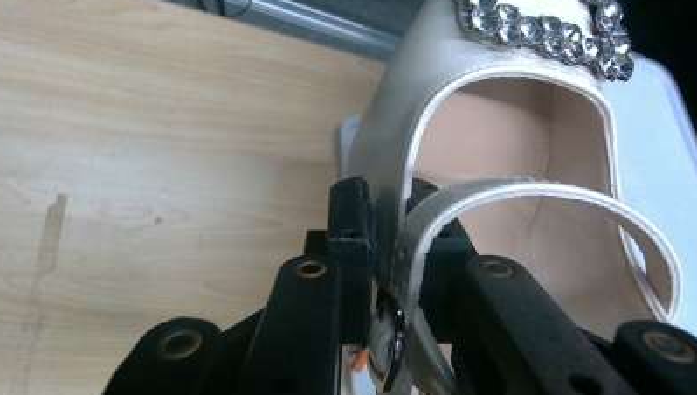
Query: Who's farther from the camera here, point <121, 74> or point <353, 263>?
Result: point <121, 74>
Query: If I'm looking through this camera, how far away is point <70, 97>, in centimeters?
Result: about 28.1 cm
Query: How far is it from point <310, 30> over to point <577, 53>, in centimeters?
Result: about 118.1 cm
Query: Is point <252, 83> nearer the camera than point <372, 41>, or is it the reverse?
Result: point <252, 83>
